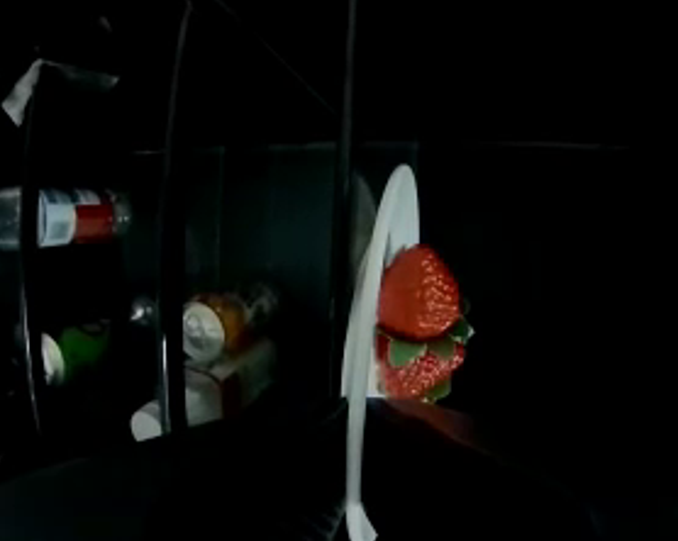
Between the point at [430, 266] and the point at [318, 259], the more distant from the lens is the point at [318, 259].
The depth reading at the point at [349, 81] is 0.116 meters.
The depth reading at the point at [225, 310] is 0.327 meters.
